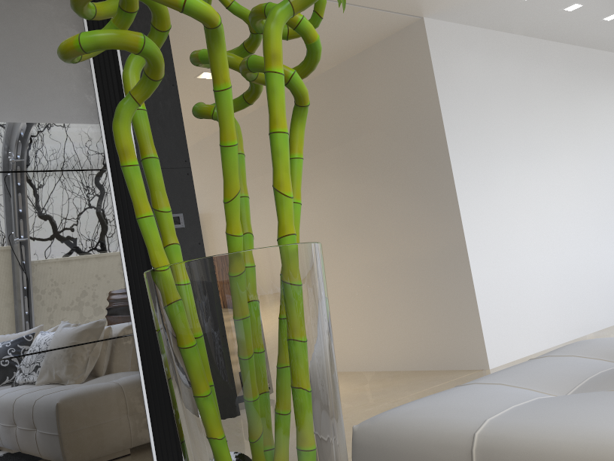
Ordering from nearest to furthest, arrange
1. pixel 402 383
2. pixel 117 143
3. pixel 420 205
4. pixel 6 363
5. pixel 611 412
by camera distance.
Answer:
pixel 117 143 → pixel 611 412 → pixel 6 363 → pixel 402 383 → pixel 420 205

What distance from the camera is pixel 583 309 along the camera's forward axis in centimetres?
636

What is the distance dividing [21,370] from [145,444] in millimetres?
656

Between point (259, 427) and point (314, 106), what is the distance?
6.16 metres

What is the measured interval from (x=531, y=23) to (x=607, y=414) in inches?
211

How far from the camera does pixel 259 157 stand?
24.3 feet

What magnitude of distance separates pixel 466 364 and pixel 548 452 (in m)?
4.07

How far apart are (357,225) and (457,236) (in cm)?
114

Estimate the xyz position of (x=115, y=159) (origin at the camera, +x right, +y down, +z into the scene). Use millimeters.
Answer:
(-908, -337, 3154)

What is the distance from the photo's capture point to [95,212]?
303 centimetres

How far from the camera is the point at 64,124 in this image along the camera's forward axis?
3.01 meters

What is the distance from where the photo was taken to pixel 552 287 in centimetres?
609

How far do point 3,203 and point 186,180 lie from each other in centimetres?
90

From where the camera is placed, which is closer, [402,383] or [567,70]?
[402,383]

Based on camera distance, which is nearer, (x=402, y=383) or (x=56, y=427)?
(x=56, y=427)

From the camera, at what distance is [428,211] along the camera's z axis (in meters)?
5.66

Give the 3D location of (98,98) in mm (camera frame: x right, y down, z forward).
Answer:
(-981, -622, 3144)

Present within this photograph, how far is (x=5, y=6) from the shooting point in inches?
116

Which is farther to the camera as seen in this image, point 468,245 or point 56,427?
point 468,245

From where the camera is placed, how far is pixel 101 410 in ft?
9.45

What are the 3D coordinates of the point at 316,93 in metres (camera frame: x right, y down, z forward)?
(0.09, -1.35, 6.61)

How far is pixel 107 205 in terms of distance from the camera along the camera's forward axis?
307 centimetres

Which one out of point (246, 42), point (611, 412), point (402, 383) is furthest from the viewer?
point (402, 383)
